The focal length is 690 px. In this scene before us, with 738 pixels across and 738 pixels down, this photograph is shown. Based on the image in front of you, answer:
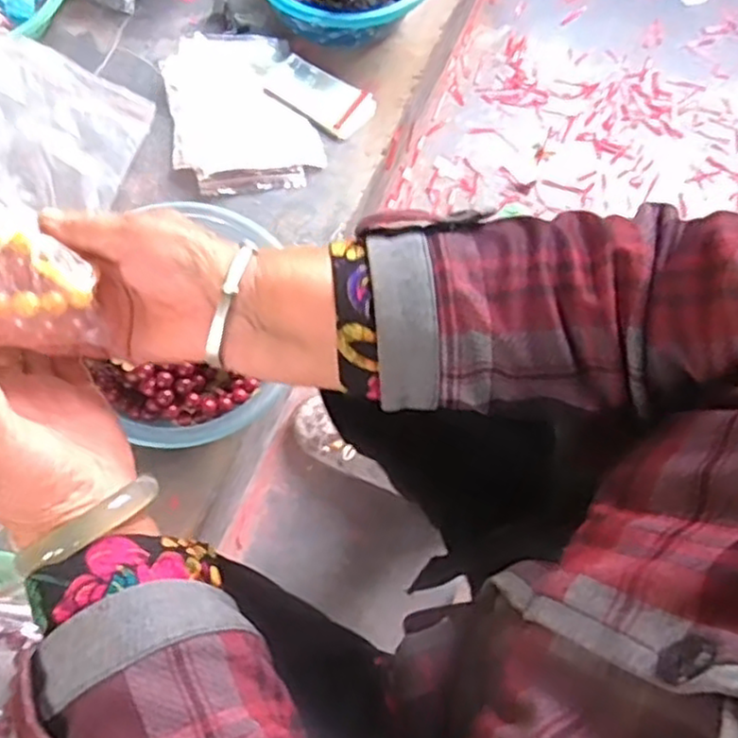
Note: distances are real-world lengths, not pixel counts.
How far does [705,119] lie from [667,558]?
41.62 inches

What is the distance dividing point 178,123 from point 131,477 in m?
0.550

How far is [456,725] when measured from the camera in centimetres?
35.8

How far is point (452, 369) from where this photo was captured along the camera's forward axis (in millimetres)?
341

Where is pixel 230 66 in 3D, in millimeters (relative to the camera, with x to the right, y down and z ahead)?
(-169, -366, 798)

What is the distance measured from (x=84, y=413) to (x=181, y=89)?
0.558 meters

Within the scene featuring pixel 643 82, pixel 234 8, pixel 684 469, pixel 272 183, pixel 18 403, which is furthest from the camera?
pixel 643 82

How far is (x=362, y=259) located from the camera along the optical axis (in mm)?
338

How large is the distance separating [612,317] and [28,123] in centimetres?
30.1

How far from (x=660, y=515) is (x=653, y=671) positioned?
0.062 metres

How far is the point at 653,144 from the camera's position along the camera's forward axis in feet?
3.583

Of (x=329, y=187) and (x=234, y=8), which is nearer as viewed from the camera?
(x=329, y=187)

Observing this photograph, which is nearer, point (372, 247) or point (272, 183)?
point (372, 247)

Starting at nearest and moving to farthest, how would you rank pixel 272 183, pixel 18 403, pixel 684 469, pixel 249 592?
pixel 684 469, pixel 18 403, pixel 249 592, pixel 272 183

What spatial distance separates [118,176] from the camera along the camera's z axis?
35.1 cm

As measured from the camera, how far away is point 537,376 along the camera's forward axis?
34.2 centimetres

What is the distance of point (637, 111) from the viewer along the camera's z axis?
1105mm

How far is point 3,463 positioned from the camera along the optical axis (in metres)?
0.284

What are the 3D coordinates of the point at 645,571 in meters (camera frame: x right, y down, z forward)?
(0.090, 0.066, 0.252)

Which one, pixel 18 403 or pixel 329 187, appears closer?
pixel 18 403

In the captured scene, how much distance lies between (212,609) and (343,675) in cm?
15.2

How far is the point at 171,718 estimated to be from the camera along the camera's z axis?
275 mm

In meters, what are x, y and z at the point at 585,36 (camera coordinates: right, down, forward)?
(0.347, -0.548, 1.167)
